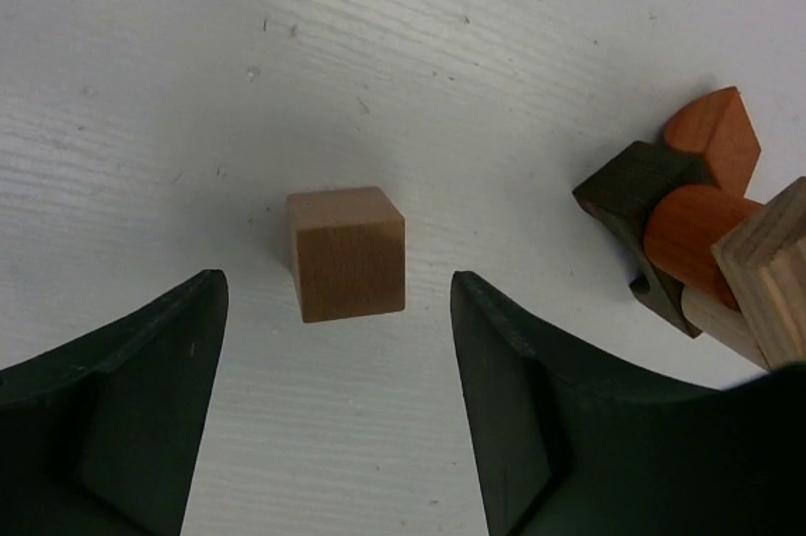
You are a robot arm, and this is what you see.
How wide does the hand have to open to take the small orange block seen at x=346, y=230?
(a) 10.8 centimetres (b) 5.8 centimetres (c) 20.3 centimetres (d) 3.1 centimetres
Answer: (d) 3.1 centimetres
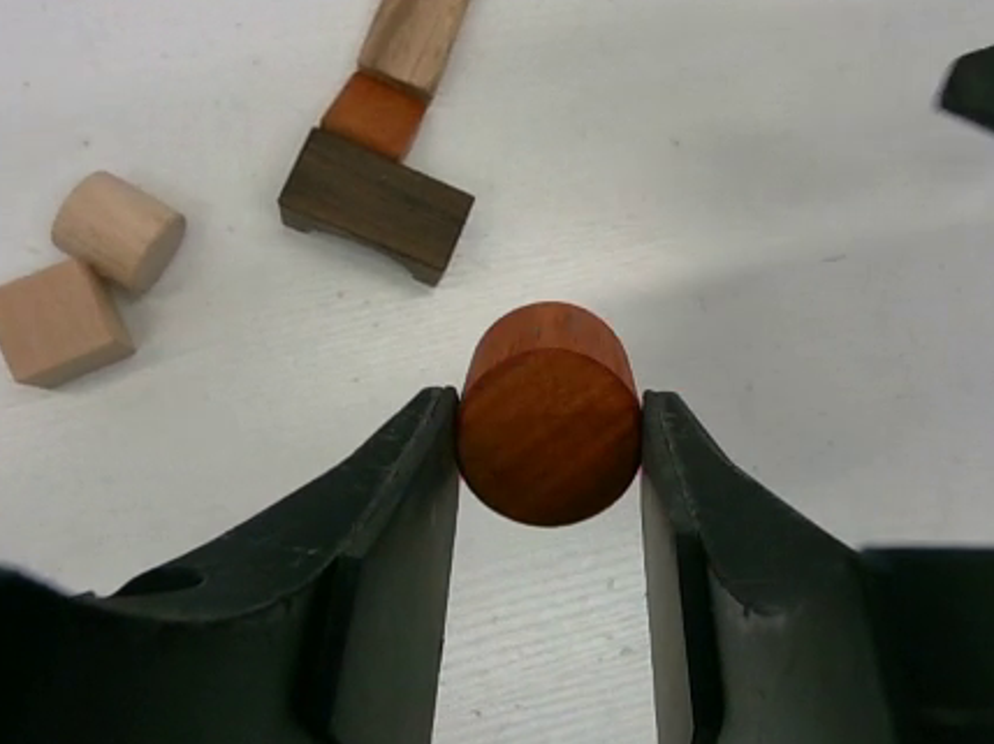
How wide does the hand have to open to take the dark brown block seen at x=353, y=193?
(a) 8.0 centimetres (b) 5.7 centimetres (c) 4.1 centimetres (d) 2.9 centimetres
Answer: (d) 2.9 centimetres
